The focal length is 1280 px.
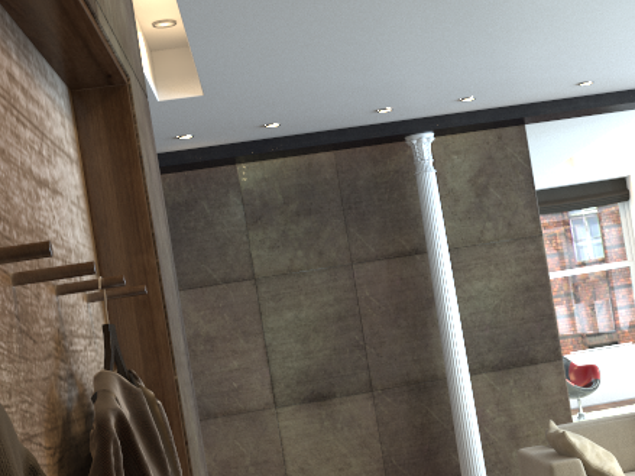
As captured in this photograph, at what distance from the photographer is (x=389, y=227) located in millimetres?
10086

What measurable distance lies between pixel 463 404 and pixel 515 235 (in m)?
1.44

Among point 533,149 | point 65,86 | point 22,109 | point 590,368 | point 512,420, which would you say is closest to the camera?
point 22,109

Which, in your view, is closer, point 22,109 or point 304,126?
point 22,109

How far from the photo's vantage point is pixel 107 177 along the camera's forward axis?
7.84ft

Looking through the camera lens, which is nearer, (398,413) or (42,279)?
(42,279)

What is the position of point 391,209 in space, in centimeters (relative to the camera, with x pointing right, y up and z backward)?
(58, 23, -1010)

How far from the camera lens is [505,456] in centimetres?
996

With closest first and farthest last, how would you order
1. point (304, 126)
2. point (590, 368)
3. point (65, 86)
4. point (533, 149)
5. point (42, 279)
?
point (42, 279)
point (65, 86)
point (304, 126)
point (533, 149)
point (590, 368)

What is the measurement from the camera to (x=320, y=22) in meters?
6.38

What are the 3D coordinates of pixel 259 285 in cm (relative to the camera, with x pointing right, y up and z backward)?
(-44, -37, -1001)

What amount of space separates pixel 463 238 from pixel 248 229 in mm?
1678

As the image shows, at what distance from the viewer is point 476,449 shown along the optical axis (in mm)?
9660

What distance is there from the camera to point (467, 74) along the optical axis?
8260 millimetres

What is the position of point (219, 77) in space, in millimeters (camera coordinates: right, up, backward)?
(-537, 890, -7329)

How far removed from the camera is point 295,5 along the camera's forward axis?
6.00 meters

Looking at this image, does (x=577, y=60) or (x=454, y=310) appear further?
(x=454, y=310)

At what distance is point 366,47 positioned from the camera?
23.2 ft

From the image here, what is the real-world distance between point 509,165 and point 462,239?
0.71 m

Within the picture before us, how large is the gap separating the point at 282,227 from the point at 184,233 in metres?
0.74

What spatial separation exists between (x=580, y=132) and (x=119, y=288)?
10203mm

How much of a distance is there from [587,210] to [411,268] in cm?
793

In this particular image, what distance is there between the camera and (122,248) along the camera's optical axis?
7.80ft
